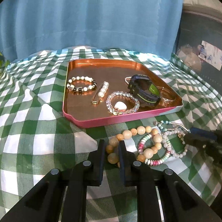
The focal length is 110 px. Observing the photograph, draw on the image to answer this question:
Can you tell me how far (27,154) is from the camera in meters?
0.095

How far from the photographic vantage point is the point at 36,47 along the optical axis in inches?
14.11

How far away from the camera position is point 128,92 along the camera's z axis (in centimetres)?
22.3

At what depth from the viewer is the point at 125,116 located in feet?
0.497

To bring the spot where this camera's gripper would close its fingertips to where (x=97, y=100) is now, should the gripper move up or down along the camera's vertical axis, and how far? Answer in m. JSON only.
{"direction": "up", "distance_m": 0.059}

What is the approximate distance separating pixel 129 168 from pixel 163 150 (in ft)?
0.281

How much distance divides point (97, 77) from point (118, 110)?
13.3 cm

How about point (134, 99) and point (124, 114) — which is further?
point (134, 99)

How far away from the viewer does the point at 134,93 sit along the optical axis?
19.3 cm

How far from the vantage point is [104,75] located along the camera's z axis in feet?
0.900

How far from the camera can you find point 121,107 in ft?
0.573

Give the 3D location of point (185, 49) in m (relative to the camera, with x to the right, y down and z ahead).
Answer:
(0.463, -0.391, 0.446)

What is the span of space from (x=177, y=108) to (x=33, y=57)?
645 millimetres

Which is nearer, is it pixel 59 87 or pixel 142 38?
pixel 59 87

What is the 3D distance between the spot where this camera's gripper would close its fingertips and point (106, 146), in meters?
0.010

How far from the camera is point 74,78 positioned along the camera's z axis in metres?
0.224

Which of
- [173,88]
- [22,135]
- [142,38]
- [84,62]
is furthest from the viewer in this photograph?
[142,38]

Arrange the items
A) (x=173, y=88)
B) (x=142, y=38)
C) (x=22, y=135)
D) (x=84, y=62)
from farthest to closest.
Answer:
(x=142, y=38), (x=84, y=62), (x=173, y=88), (x=22, y=135)

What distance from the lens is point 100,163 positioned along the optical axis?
0.076 metres

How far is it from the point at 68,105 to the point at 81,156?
0.306 ft

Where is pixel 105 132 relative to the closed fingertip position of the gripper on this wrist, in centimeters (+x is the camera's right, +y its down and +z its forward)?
(-0.8, -1.1, 1.3)

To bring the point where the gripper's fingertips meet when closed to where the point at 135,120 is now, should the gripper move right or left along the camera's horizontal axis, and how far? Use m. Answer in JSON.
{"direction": "right", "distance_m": 0.040}

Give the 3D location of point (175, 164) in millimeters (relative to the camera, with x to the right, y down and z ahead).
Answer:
(93, 75, 113)

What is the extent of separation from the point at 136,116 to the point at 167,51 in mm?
554

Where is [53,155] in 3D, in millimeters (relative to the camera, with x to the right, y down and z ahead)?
(-70, 53, 105)

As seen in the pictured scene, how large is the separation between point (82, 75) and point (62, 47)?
0.300 meters

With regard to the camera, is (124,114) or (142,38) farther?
(142,38)
